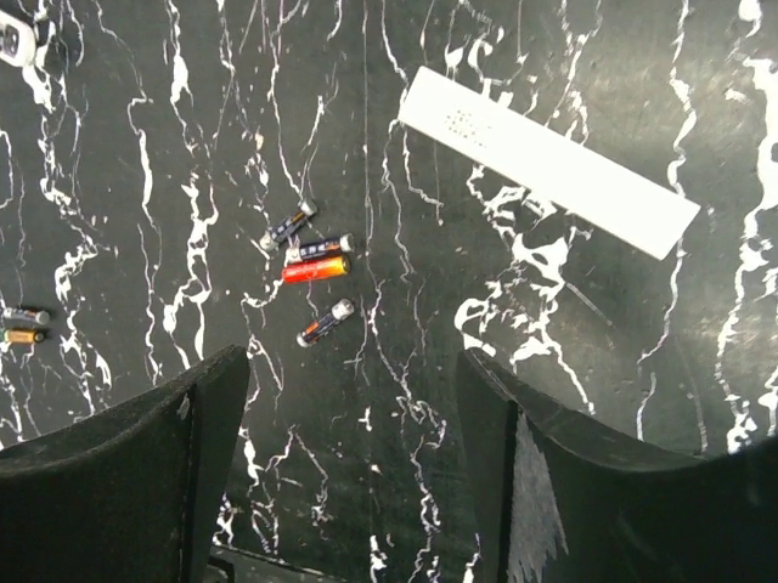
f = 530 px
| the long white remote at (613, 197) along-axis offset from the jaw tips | 11.6 centimeters |
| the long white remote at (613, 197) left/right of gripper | right |
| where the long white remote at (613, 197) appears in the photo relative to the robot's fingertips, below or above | above |
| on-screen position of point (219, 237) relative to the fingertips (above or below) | above |
